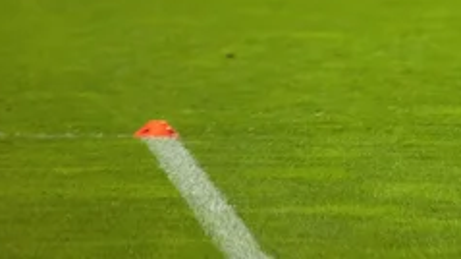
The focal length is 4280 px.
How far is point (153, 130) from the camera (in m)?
16.969
